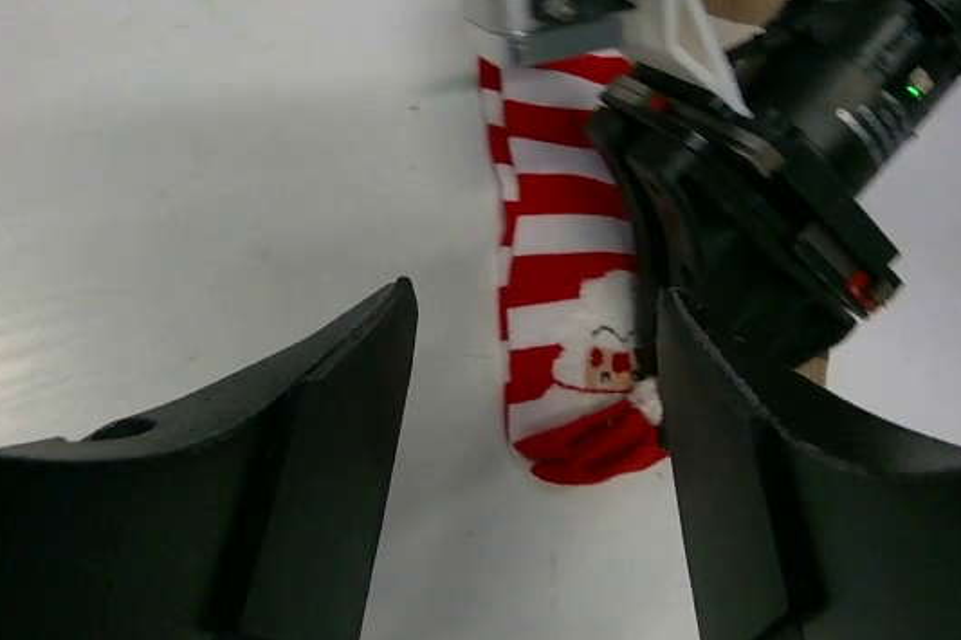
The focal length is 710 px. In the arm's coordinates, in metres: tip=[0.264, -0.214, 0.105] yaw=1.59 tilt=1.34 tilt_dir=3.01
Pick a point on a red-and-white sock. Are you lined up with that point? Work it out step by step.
Red-and-white sock: pixel (583, 415)
Going straight down, the gripper lands at: (380, 371)
Offset right in the image ≈ 0.076 m
Offset up in the image ≈ -0.006 m
Image right, in the arm's axes = (cos(yaw), sin(yaw)) = (cos(1.59), sin(1.59)) = (-0.019, 1.000)
Image up, in the arm's axes = (-sin(yaw), cos(yaw)) = (-1.000, -0.019)
Move = offset right · image right + offset up · image up = 0.076 · (-0.019, 1.000) + (-0.006) · (-1.000, -0.019) = (0.005, 0.076) m
Target = tip + move = (0.264, -0.214) + (0.005, 0.076) = (0.269, -0.138) m
Length of the move = √(0.005² + 0.076²) = 0.076 m
Lined up (within 0.02 m)? 0.076 ≥ 0.02, so no
